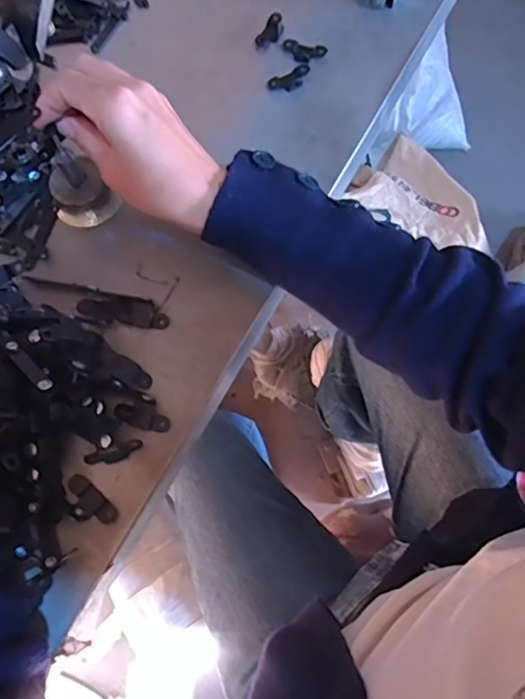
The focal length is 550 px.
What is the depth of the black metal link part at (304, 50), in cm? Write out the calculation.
Edge pixels: (281, 44), (326, 53)
True size ~ 3.5 cm
Apparent size = sqrt((326 - 281)**2 + (53 - 44)**2) = 46 px
Depth = focal length * true size / apparent size = 550 * 3.5 / 46 = 41.8 cm
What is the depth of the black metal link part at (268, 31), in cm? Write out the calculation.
Edge pixels: (280, 13), (257, 48)
True size ~ 3.3 cm
Apparent size = sqrt((280 - 257)**2 + (48 - 13)**2) = 42 px
Depth = focal length * true size / apparent size = 550 * 3.3 / 42 = 43.2 cm
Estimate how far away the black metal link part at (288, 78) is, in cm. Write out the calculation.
Edge pixels: (267, 89), (310, 69)
True size ~ 3.5 cm
Apparent size = sqrt((310 - 267)**2 + (89 - 69)**2) = 47 px
Depth = focal length * true size / apparent size = 550 * 3.5 / 47 = 41.0 cm
